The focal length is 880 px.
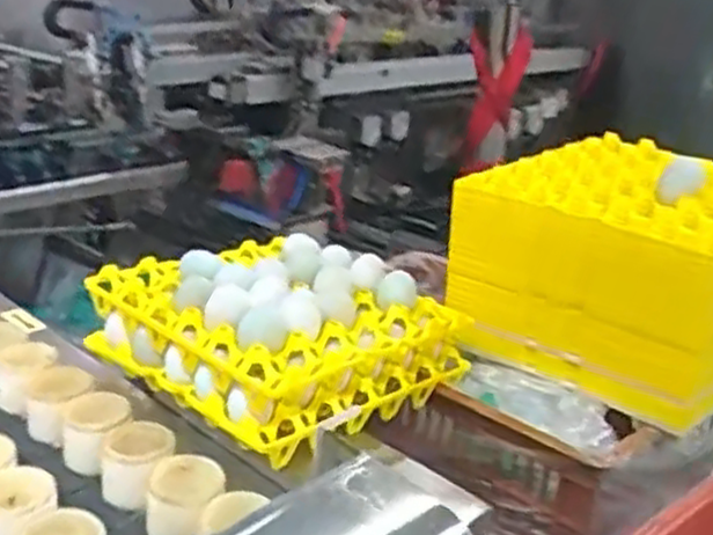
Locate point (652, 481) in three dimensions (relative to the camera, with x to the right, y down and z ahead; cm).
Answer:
(27.4, 19.8, 82.2)

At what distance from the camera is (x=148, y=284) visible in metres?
0.918

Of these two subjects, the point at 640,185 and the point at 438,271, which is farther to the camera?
the point at 438,271

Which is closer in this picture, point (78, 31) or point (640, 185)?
point (640, 185)

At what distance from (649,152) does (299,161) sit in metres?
0.973

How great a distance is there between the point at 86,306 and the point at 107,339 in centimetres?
134.4

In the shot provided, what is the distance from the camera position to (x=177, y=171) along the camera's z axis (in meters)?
1.718

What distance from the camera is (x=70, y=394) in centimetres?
78.5

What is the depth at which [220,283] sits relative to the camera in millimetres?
829

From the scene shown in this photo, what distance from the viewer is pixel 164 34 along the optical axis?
1.686 m

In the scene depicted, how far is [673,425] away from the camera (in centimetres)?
81.5

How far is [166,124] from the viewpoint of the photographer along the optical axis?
1.905 m

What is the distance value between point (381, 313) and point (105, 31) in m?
1.169

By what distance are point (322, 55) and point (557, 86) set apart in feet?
1.918

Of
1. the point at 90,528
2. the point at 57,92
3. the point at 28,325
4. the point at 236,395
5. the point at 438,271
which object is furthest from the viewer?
the point at 57,92

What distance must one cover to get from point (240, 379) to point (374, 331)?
6.38 inches

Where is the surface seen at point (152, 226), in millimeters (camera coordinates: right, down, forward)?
(-470, -94, 2019)

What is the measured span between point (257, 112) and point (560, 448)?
1.145 m

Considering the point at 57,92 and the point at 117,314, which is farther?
the point at 57,92

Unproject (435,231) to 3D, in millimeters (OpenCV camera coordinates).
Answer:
(182, -84, 2028)

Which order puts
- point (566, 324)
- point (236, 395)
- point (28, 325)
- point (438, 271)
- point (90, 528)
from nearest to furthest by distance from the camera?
point (90, 528)
point (236, 395)
point (566, 324)
point (28, 325)
point (438, 271)

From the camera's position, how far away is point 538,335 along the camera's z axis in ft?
2.891

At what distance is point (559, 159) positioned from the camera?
3.045 feet
